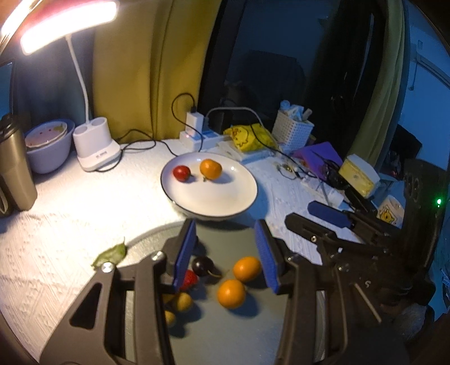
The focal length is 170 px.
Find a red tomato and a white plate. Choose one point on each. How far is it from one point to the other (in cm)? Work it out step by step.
Red tomato: pixel (181, 173), depth: about 30.9 cm
White plate: pixel (225, 202), depth: about 30.5 cm
Gap in the image plane: about 9.4 cm
Depth gap = 30.9 - 30.5 = 0.4 cm
Straight-line distance = sqrt(gap in the image plane^2 + depth gap^2) = sqrt(9.4^2 + 0.4^2) = 9.4 cm
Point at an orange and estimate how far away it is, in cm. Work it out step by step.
Location: (210, 169)
Opposite edges: (200, 164), (220, 175)
Apparent size = sqrt((220 - 200)^2 + (175 - 164)^2) = 23 px
True size: about 4.5 cm
Distance from the camera = focal length * true size / apparent size = 170 * 4.5 / 23 = 33.3 cm
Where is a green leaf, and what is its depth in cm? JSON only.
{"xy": [111, 253], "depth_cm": 17.9}
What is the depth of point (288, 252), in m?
0.08
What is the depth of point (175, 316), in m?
0.14
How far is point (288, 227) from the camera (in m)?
0.16
